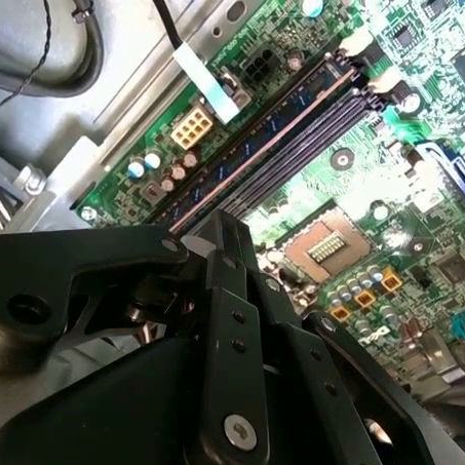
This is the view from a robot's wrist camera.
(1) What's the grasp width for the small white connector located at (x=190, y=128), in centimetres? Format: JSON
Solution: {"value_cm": 1.2}
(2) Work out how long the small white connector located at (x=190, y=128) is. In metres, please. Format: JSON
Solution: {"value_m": 0.020}
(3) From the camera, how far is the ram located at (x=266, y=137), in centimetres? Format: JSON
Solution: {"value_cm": 16.8}
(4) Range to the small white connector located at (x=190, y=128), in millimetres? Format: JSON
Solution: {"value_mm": 187}
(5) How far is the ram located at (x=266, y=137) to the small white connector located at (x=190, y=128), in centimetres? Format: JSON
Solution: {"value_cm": 3.8}
